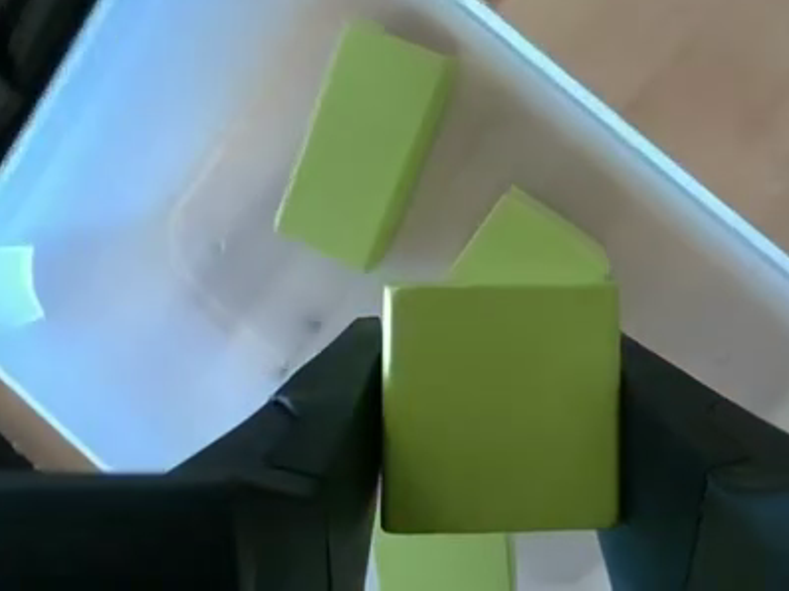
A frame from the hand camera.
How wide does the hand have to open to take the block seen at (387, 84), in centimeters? 3.1 cm.
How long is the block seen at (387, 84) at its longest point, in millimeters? 59 mm.
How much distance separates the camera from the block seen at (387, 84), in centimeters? 16.7 cm.
